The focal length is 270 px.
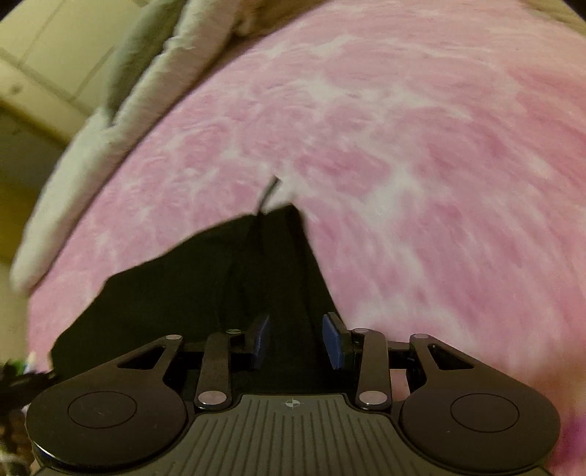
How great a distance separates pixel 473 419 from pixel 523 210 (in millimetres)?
189

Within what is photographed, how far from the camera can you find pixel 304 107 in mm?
310

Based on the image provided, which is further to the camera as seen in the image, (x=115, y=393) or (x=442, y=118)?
(x=442, y=118)

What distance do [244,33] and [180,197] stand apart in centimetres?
41.5

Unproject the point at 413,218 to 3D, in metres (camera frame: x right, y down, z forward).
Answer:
(0.095, -0.029, 0.199)

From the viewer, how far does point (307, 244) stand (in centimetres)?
24.0

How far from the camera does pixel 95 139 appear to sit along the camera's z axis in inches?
20.89

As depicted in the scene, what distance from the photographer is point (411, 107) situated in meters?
0.232

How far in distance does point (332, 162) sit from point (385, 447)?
25.4 cm

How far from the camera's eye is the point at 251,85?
39.2 centimetres

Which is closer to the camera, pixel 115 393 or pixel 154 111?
pixel 115 393

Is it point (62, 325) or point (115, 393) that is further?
point (62, 325)

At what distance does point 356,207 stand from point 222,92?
381 mm

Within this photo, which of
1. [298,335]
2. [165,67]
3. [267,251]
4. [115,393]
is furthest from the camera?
[165,67]

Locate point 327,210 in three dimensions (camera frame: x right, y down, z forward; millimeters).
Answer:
(31, -40, 243)

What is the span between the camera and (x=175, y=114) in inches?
19.78

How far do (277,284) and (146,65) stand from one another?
60.3 cm

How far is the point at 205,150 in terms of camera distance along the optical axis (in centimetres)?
38.8

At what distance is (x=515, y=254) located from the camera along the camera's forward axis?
14.9cm

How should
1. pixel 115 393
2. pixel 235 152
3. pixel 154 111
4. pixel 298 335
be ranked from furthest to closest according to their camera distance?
pixel 154 111 → pixel 235 152 → pixel 298 335 → pixel 115 393

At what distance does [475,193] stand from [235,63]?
1.718 feet

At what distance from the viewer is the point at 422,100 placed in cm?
22.7

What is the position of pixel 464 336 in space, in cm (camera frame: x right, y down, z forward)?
(11.7, 5.6, 15.3)
